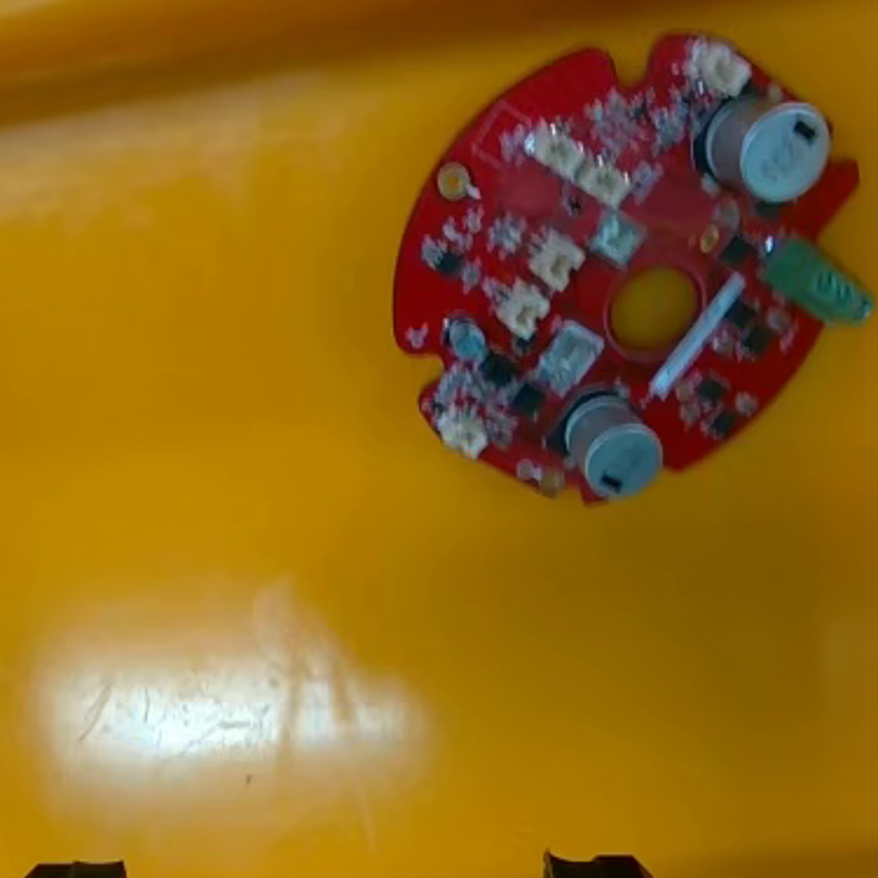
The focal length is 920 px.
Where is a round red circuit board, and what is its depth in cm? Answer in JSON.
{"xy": [623, 270], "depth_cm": 18.0}
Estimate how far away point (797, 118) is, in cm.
15.3
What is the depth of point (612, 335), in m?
0.189
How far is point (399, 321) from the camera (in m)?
0.181
